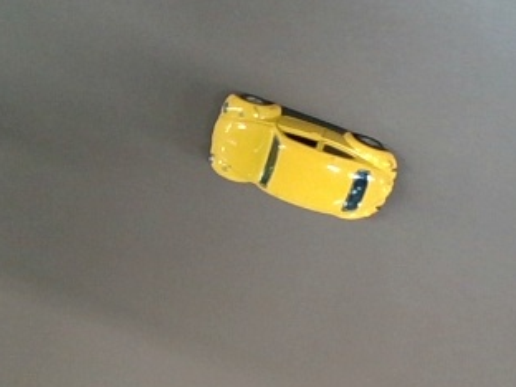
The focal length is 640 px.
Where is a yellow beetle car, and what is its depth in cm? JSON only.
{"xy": [321, 167], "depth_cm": 33.7}
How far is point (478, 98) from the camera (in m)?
0.35
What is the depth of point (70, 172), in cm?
39.2
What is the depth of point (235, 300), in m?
0.42
